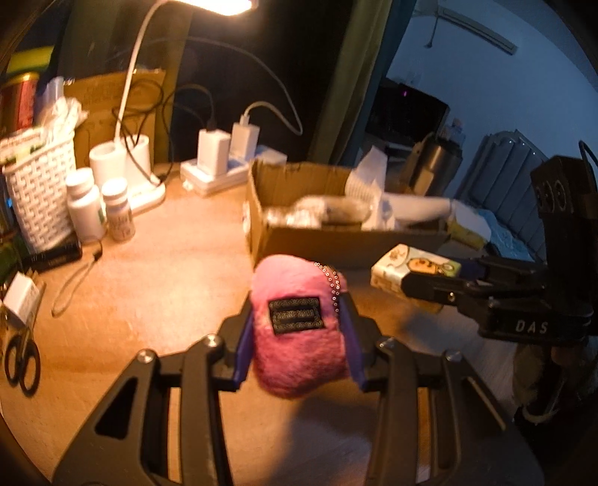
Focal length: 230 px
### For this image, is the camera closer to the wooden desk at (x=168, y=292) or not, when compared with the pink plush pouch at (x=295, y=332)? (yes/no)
No

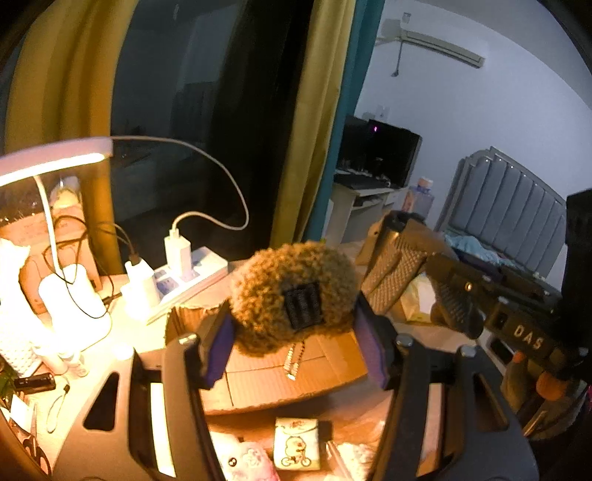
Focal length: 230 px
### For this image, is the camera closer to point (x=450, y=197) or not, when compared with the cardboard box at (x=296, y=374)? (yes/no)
No

